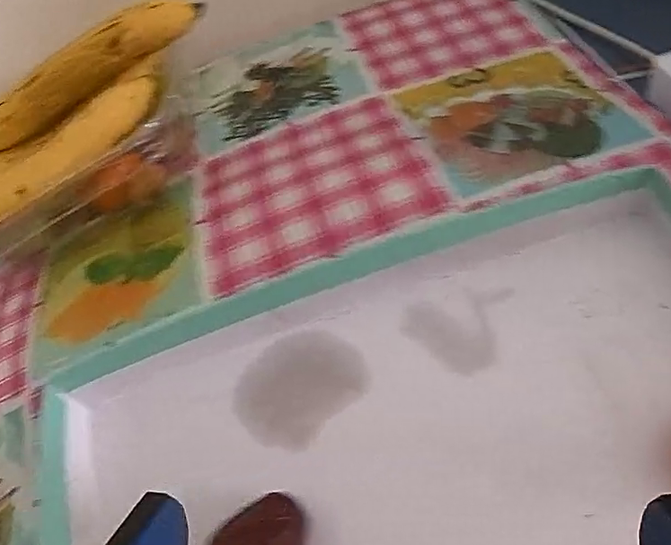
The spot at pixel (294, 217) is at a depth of 28.0 centimeters.
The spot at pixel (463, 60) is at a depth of 34.1 centimeters.
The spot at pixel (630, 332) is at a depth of 19.9 centimeters.
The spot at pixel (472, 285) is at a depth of 23.0 centimeters.
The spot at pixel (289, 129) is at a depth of 34.1 centimeters.
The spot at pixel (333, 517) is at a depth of 19.0 centimeters.
